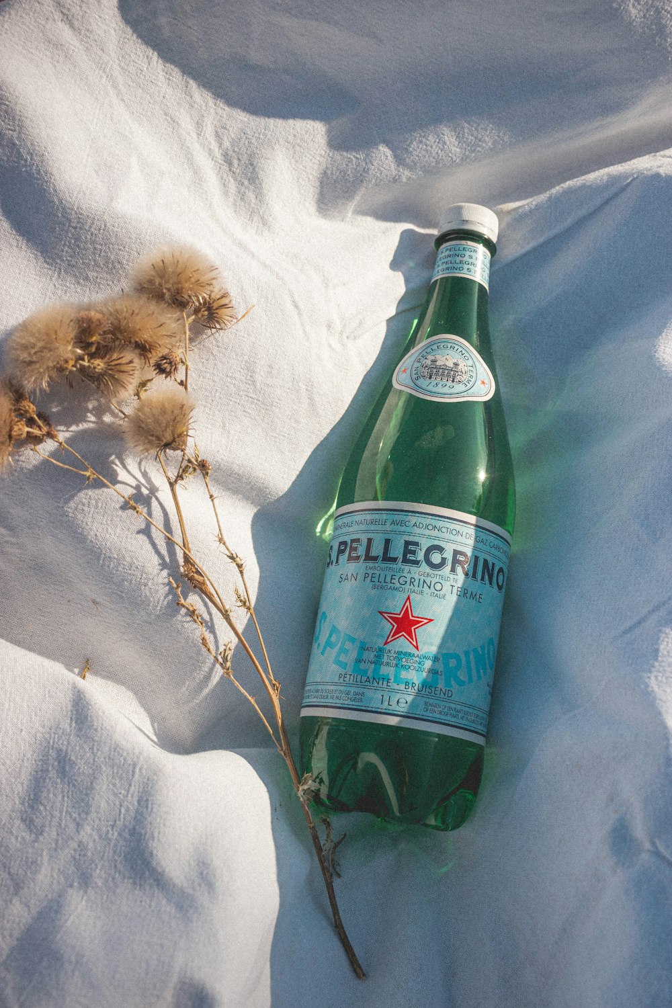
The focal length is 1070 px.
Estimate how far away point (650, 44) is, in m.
0.60
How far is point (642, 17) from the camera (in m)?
0.59
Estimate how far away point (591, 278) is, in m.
0.59
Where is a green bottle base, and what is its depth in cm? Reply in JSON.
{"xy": [391, 771], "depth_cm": 50.4}
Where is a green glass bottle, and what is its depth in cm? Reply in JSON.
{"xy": [416, 566], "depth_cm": 49.8}
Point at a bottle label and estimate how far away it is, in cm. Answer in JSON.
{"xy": [408, 618], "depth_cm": 49.5}
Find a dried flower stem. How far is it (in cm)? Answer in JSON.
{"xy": [227, 614], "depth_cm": 50.5}
